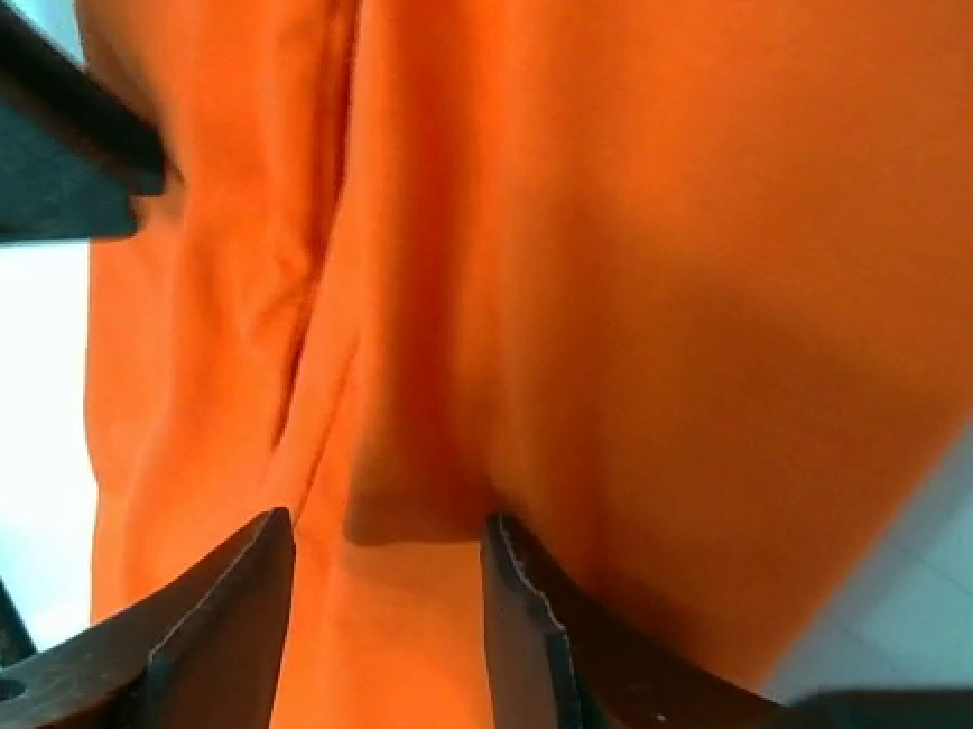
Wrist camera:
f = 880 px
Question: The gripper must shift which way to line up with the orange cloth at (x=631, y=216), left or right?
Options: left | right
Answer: right

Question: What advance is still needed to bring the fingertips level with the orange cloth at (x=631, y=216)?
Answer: 0.9 centimeters.

